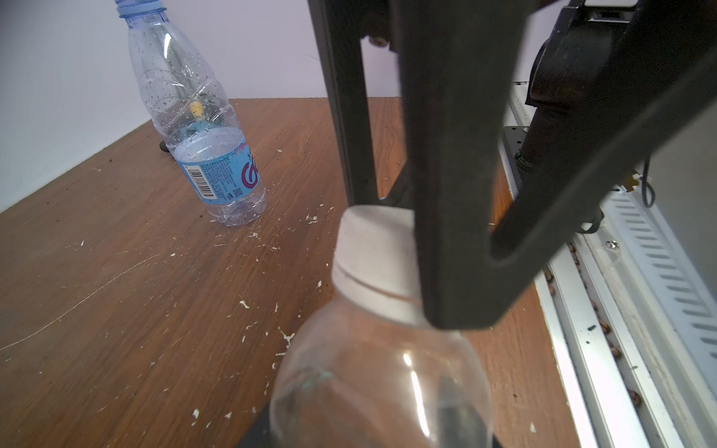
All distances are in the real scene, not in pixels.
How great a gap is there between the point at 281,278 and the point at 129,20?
0.722 feet

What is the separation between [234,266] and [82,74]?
1.674ft

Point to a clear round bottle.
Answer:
(380, 388)

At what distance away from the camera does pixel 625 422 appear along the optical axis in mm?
161

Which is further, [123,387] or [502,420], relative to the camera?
[123,387]

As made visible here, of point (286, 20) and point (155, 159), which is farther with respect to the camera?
point (286, 20)

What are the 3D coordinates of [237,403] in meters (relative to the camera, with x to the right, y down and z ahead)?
(-0.088, 0.107, 0.181)

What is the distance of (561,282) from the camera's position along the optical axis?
228mm

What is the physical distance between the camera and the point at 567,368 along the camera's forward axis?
183 millimetres

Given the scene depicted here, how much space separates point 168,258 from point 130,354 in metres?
0.100

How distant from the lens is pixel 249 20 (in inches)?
20.35

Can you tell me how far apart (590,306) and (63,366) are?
1.469 feet

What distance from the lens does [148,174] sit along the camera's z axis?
406 mm

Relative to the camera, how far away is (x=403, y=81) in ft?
0.131

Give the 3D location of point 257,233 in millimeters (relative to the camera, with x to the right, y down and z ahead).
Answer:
(-119, -12, 295)

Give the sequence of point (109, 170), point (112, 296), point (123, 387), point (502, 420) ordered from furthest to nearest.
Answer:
point (109, 170), point (112, 296), point (123, 387), point (502, 420)

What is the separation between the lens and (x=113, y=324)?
0.231 metres

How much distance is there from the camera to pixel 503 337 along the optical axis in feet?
0.650
